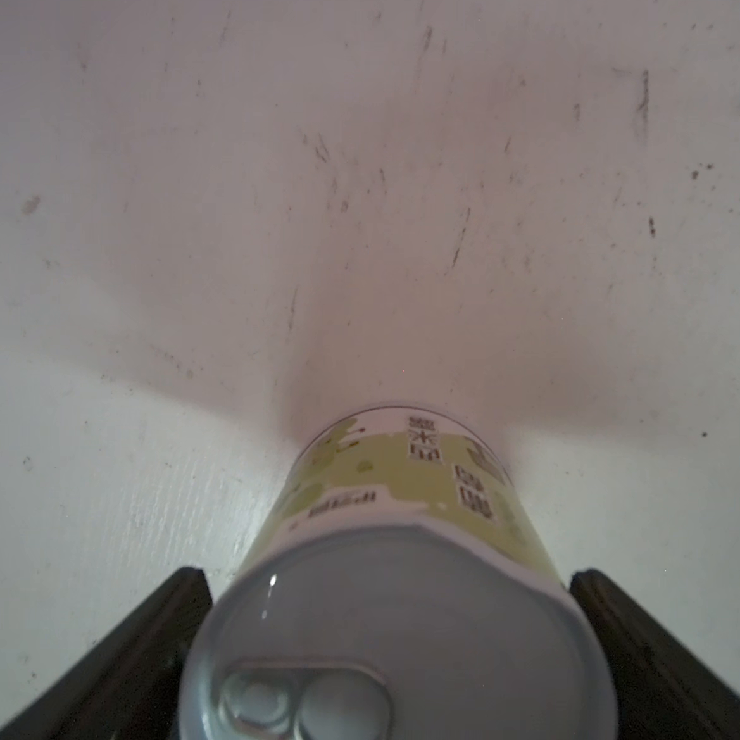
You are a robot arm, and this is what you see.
For the TCP to aim directly at the can at 408,492, the required in-plane correction is 0 centimeters to the right and 3 centimeters up.
The can at 408,492 sits 8 centimeters from the camera.
